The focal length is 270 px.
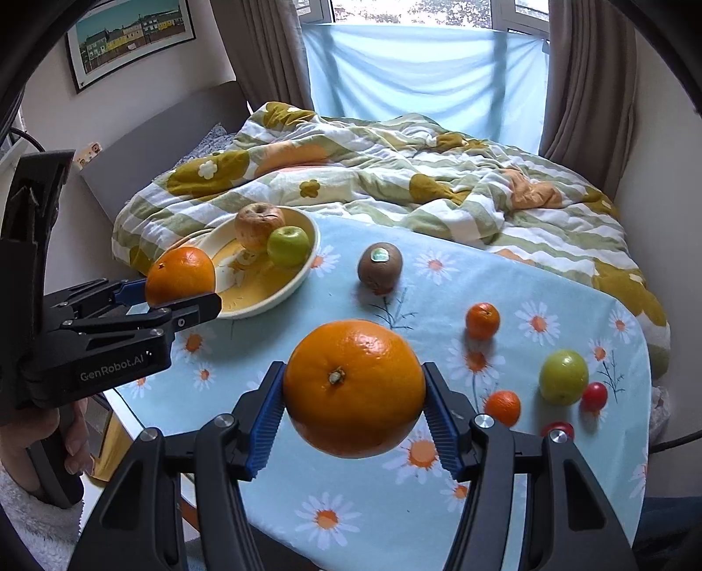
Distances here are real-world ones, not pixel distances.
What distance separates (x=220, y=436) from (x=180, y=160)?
144.5cm

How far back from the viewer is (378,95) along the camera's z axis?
1173 mm

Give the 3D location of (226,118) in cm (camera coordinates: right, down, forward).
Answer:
(-72.6, -105.4, 117.3)

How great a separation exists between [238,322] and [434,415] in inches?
10.68

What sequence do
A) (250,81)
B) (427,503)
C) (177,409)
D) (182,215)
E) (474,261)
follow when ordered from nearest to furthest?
(427,503) → (177,409) → (474,261) → (182,215) → (250,81)

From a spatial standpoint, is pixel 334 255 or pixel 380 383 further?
pixel 334 255

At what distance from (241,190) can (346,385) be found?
34.13 inches

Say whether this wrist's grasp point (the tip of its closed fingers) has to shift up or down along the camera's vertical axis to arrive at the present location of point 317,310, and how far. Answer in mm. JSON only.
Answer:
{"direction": "up", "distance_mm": 25}

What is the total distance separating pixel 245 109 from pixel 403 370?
1812 mm

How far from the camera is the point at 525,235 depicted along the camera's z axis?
23.39 inches

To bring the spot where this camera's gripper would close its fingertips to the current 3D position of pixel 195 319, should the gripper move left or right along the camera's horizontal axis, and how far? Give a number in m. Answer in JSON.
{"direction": "left", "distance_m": 0.094}

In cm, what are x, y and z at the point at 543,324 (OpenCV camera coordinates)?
(21.9, 2.8, 24.9)

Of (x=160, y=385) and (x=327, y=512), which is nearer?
(x=327, y=512)

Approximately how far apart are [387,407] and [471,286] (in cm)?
25.2

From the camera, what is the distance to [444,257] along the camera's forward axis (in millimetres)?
325

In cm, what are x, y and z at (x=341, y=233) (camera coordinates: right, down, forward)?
(-1.5, -9.4, 37.4)

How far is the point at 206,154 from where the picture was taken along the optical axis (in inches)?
40.34

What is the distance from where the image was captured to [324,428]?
3.33 inches

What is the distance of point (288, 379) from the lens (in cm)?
9.8

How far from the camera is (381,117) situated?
1269 mm

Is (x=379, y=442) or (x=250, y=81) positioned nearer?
(x=379, y=442)

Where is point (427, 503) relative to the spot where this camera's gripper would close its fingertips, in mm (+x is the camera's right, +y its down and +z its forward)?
(61, 131, 40)

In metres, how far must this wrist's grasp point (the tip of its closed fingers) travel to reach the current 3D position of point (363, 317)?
0.159

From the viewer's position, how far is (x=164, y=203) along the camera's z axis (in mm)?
761

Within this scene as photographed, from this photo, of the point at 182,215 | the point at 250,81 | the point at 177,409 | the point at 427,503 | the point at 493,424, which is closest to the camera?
the point at 493,424

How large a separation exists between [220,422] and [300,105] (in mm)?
1645

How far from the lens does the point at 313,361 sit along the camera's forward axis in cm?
9.4
